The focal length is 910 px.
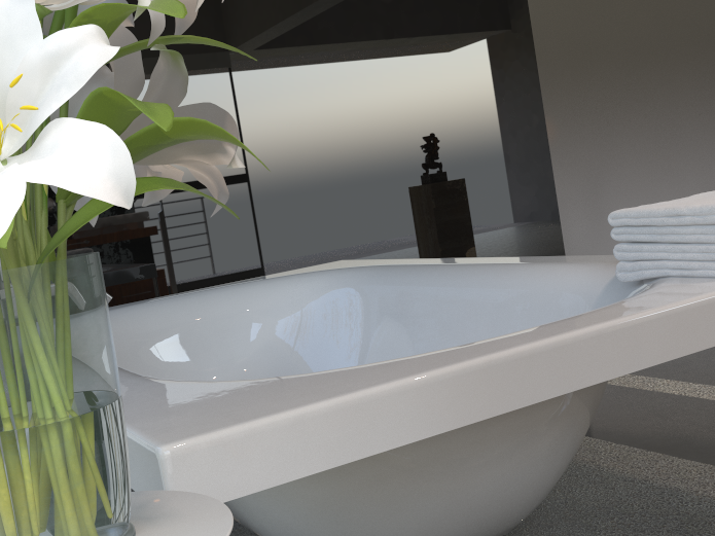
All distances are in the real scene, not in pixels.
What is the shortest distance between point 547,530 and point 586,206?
3.85 m

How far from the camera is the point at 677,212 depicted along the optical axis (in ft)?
5.46

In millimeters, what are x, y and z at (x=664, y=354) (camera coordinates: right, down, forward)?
(467, 131, 1423)

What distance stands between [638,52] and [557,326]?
4793 millimetres

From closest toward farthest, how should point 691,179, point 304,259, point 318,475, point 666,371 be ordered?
1. point 318,475
2. point 666,371
3. point 304,259
4. point 691,179

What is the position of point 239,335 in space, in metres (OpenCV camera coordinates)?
(-0.38, 0.22, 2.93)

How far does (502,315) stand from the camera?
2270 millimetres

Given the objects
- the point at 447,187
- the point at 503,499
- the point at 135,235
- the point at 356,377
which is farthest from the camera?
the point at 447,187

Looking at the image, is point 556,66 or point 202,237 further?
point 556,66

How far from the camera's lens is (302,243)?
4.60 m

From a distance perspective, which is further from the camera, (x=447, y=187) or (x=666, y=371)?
(x=447, y=187)

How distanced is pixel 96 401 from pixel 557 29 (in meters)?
5.09

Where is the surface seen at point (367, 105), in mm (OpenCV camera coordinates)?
(53, -855, 4783)

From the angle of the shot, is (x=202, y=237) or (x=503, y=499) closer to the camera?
(x=503, y=499)

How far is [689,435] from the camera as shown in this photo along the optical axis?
2385 millimetres

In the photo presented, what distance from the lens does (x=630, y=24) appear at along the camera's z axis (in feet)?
18.7

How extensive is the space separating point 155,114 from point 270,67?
3927 millimetres

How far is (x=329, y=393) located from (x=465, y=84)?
414 cm

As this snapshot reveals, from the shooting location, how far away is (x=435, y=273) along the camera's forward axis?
2.57 metres

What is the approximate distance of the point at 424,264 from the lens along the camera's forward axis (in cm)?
269

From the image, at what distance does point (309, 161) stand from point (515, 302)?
2.54m

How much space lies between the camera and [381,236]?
15.8ft

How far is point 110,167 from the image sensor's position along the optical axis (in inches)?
25.1
